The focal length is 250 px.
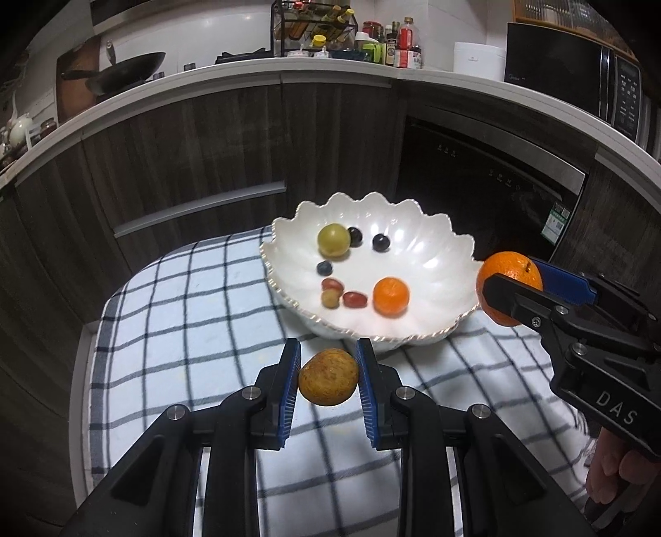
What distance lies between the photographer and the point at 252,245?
15.96 inches

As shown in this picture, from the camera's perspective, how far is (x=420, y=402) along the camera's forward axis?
2.81 inches

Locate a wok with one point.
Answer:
[124,76]

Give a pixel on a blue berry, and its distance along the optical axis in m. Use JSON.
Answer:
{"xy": [325, 268], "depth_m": 0.346}

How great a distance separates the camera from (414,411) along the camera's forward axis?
0.068 meters

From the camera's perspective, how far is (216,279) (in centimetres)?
34.7

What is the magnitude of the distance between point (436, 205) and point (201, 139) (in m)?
0.714

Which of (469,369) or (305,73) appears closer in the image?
(469,369)

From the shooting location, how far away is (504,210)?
483mm

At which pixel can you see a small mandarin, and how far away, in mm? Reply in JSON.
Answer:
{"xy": [391, 295], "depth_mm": 283}

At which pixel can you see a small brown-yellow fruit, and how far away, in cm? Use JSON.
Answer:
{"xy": [328, 383], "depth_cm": 9.9}

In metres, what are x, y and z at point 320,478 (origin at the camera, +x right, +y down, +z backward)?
(-0.006, 0.172, -0.172)

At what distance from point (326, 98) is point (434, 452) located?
0.796 meters

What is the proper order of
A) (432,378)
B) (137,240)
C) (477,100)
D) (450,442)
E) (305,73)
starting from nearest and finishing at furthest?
(450,442), (432,378), (477,100), (305,73), (137,240)

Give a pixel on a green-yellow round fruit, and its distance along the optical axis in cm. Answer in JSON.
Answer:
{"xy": [334, 240], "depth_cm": 35.1}

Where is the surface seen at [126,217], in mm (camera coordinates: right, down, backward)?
(-610, -195, -575)

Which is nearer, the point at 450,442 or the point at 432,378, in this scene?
the point at 450,442

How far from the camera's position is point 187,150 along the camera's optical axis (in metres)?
0.550

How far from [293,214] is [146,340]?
0.655 m

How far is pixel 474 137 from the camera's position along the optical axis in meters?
0.479

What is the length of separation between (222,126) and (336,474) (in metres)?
0.753

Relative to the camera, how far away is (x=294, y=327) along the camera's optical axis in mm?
296

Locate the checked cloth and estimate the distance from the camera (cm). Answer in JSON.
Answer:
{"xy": [185, 297], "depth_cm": 31.9}
